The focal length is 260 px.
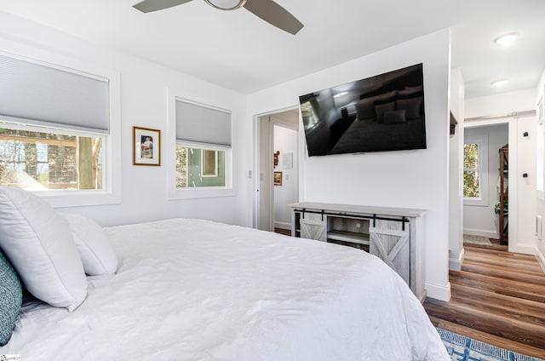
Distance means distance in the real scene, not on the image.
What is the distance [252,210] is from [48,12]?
3.09m

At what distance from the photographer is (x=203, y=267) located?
1187 mm

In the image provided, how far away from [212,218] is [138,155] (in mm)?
1300

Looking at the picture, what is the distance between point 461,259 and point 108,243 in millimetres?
4047

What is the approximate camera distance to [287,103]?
3.65 meters

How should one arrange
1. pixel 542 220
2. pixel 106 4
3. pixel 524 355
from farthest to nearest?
pixel 542 220, pixel 106 4, pixel 524 355

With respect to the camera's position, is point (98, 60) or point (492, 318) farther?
point (98, 60)

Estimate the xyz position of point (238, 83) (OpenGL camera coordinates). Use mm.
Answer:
(-477, 1371, -3689)

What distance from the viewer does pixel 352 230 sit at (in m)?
2.96

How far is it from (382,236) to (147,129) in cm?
272

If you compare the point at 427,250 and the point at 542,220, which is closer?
the point at 427,250

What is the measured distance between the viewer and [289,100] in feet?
11.9

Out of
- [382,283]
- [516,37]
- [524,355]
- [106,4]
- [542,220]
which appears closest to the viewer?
[382,283]

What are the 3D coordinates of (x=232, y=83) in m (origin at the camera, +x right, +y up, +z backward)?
(-0.57, 1.37, -3.65)

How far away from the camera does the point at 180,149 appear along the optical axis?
3.45 metres

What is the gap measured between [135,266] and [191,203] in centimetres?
224

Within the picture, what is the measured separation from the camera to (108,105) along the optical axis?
2.66 meters

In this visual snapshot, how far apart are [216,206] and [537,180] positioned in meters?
4.49

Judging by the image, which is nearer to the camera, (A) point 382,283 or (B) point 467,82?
(A) point 382,283

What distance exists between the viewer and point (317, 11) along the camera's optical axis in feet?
6.88

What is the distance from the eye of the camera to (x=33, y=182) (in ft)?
7.72

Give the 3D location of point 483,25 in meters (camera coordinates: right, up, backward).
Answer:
(1.85, 1.36, -2.28)

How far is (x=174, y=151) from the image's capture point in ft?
10.6
